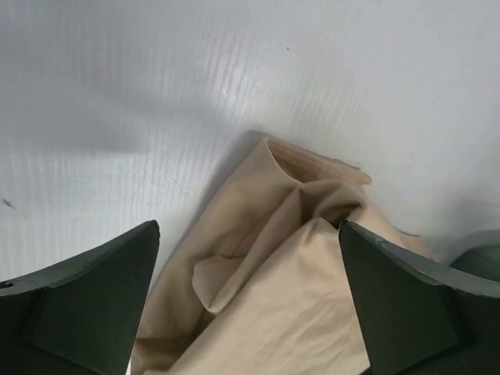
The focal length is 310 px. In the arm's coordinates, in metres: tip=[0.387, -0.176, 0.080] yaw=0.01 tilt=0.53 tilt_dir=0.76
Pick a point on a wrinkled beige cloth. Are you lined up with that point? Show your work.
Wrinkled beige cloth: at (251, 298)
Where the gripper would land: (209, 171)
Offset right in the image ≈ 0.003 m
Offset up in the image ≈ -0.059 m
Image right, in the arm's axes = (cos(yaw), sin(yaw)) = (cos(0.01), sin(0.01)) = (1.000, 0.010)
Image up, in the arm's axes = (-sin(yaw), cos(yaw)) = (-0.010, 1.000)
Move = offset right * image right + offset up * image up = 0.003 * (1.000, 0.010) + (-0.059) * (-0.010, 1.000) = (0.004, -0.059) m
Target = tip + move = (0.387, -0.176) + (0.004, -0.059) = (0.391, -0.235) m
Distance to move = sqrt(0.004^2 + (-0.059)^2) = 0.059 m
Lined up (within 0.02 m)? 0.059 >= 0.02, so no
